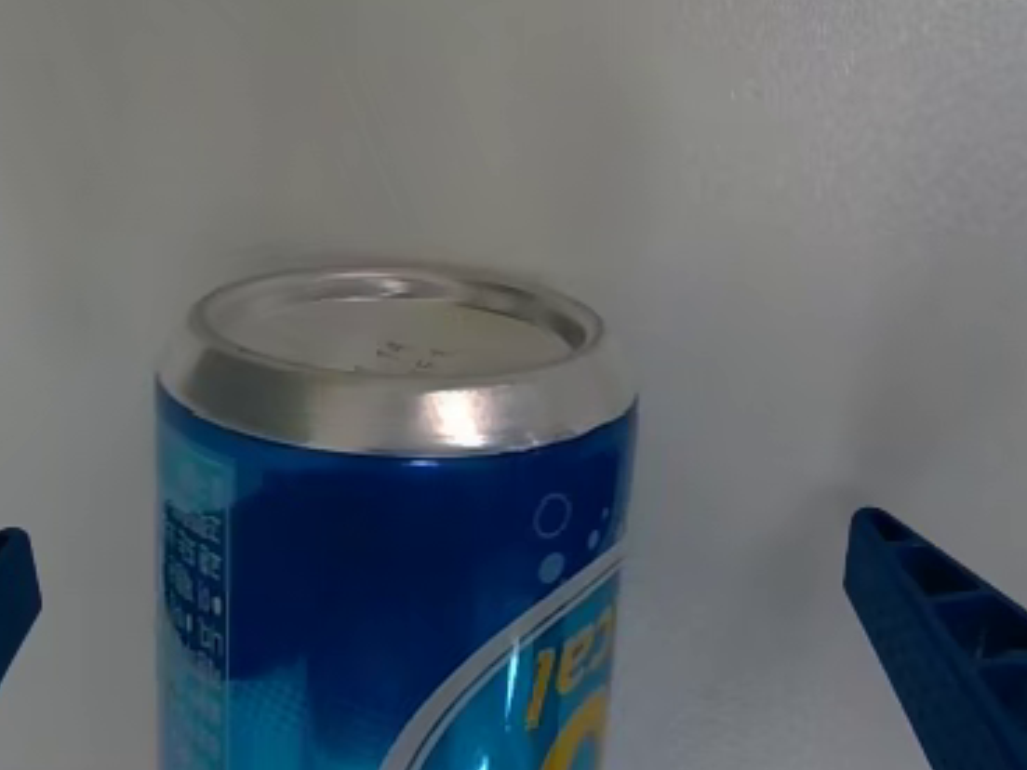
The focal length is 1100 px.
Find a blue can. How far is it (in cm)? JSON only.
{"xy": [392, 707], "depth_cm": 10.3}
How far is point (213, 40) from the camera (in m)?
0.147
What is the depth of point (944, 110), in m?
0.132
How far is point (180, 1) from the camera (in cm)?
14.6
